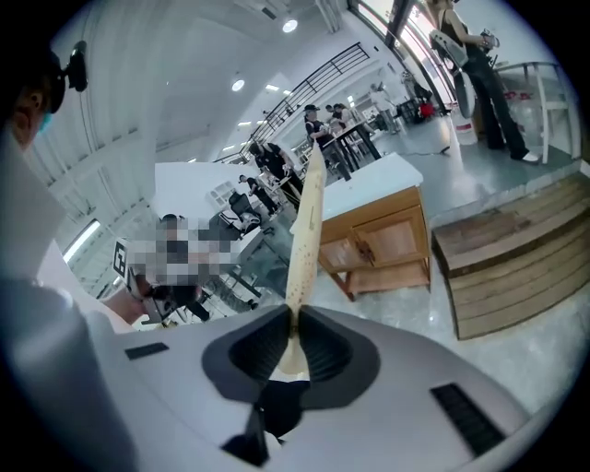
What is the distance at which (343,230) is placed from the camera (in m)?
0.587

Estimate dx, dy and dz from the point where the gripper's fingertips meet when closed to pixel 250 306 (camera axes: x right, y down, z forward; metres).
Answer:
(-0.612, 0.912, 1.597)

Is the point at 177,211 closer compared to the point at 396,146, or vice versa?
the point at 396,146

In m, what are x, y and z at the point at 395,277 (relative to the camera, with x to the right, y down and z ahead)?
(0.651, 0.278, 0.785)

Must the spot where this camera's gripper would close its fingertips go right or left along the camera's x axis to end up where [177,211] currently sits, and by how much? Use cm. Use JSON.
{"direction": "left", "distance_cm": 301.8}

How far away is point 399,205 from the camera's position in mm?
417

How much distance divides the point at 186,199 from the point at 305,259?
4.386 meters

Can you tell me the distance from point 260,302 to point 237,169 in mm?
5085

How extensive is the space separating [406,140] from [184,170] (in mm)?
5821

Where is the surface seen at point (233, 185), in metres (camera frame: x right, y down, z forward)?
(-2.176, -1.712, 4.452)

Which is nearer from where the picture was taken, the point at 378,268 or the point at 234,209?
the point at 378,268

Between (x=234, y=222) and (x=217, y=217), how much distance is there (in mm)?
379

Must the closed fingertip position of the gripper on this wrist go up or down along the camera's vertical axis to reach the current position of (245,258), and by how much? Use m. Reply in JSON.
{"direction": "down", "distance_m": 0.168}

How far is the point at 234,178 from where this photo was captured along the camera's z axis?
461.1cm

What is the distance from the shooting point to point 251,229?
2.545 metres

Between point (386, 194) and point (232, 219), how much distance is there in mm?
2898

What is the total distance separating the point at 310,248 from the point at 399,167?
619 mm

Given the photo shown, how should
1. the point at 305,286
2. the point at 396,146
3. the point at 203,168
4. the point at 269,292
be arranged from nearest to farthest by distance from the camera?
the point at 305,286, the point at 269,292, the point at 396,146, the point at 203,168

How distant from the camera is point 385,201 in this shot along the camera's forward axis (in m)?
0.433

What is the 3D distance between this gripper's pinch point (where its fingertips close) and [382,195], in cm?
48.3

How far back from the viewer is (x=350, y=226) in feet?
1.824

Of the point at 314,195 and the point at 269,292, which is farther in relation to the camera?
the point at 269,292

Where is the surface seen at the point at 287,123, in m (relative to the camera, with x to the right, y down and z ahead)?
(-0.392, -4.767, 5.040)

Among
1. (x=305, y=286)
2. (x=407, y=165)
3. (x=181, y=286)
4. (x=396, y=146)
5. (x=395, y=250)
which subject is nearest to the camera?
(x=305, y=286)

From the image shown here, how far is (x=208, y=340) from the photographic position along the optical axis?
0.053 metres

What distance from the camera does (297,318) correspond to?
0.321 ft

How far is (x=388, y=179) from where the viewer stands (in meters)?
0.464
